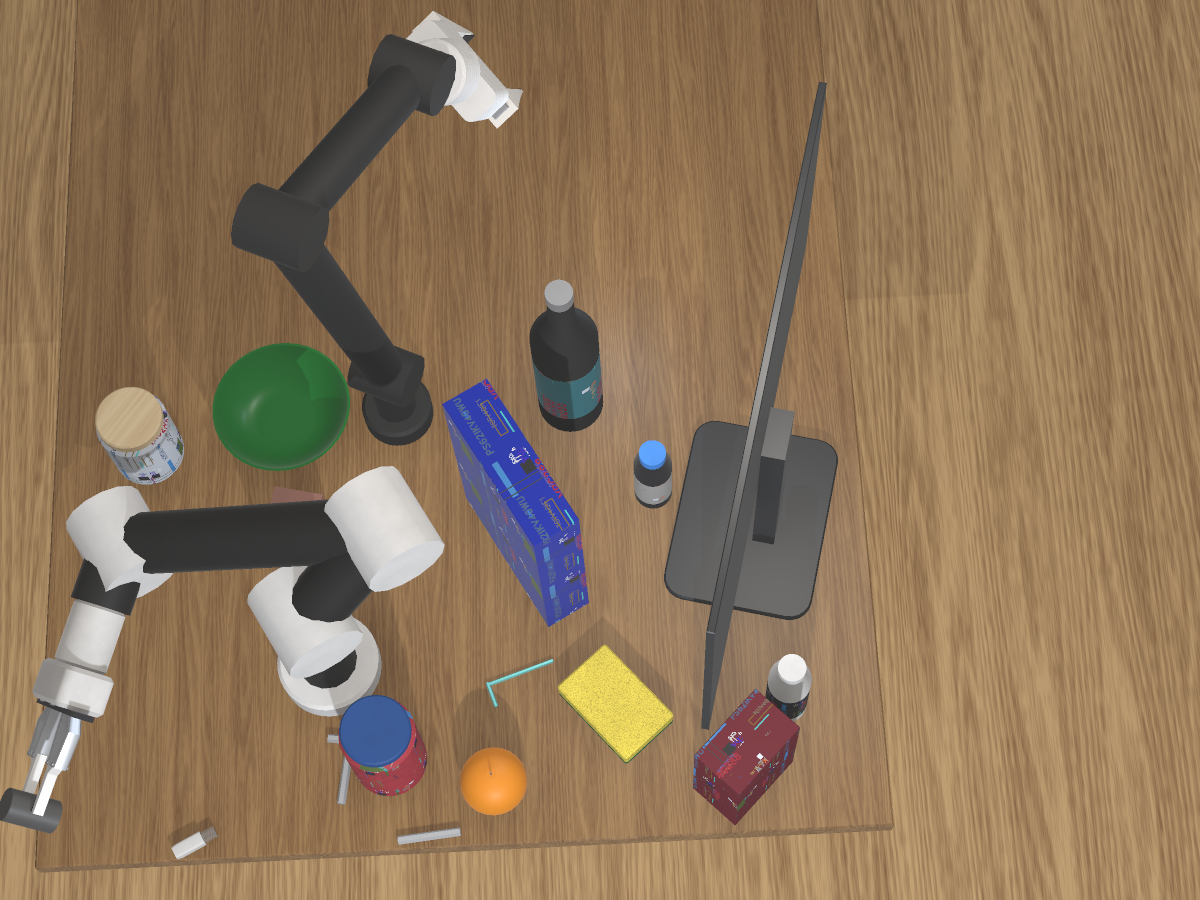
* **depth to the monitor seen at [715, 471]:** 2.54 m
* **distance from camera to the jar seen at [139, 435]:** 2.46 m
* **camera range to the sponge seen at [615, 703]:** 2.43 m
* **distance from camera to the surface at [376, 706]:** 2.31 m
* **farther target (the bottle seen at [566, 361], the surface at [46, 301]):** The surface at [46, 301]
